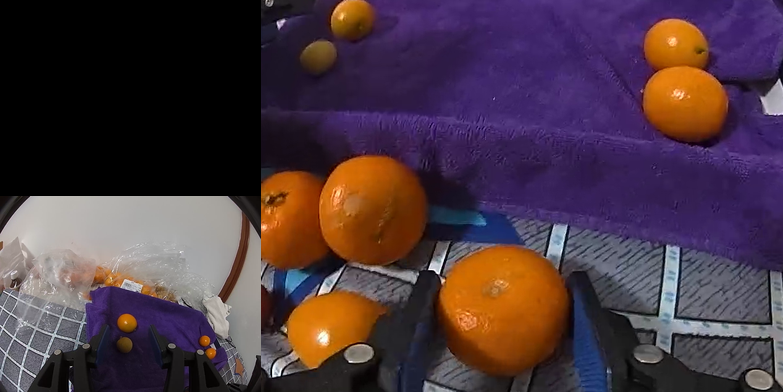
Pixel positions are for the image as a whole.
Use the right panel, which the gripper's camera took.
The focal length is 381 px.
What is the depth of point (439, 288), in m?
0.11
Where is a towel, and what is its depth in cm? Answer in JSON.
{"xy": [527, 86], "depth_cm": 18.9}
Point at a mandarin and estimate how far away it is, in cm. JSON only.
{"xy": [502, 310], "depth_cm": 9.6}
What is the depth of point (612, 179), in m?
0.12
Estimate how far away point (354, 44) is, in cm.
25.3
